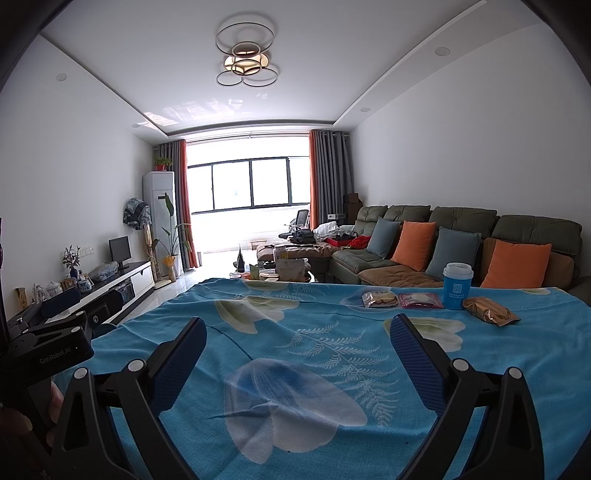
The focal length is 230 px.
camera-to-spot at pixel (441,194) minus camera-to-spot at pixel (475,159)? Reply in plain English.
0.49 meters farther.

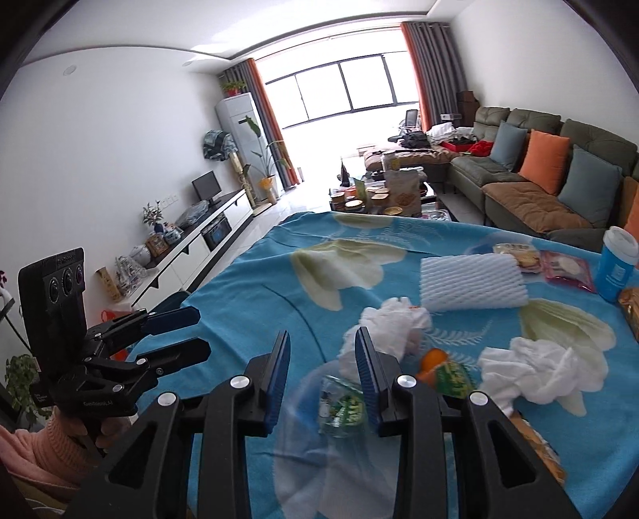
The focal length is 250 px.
camera-to-spot at pixel (289,104) minus camera-to-spot at pixel (140,205)? Reply in plain English.
2.30 meters farther.

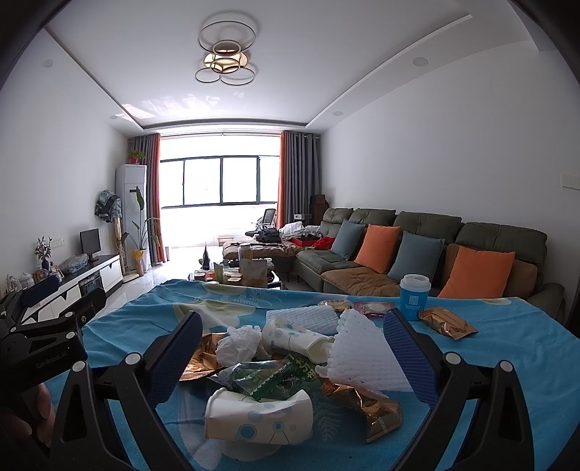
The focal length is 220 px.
camera-to-spot at pixel (230,105) minus camera-to-spot at pixel (278,405)? Reply in plain English.
2.40 meters farther.

